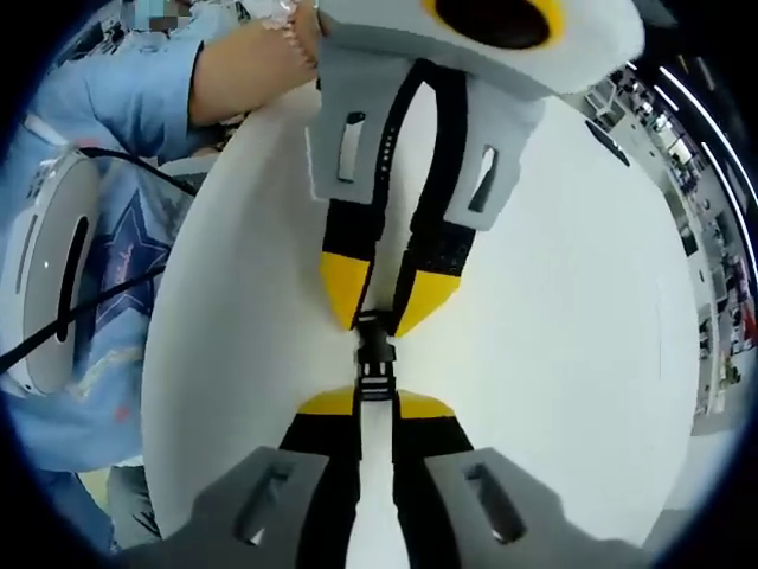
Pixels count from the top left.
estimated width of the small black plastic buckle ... 2 cm
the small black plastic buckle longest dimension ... 5 cm
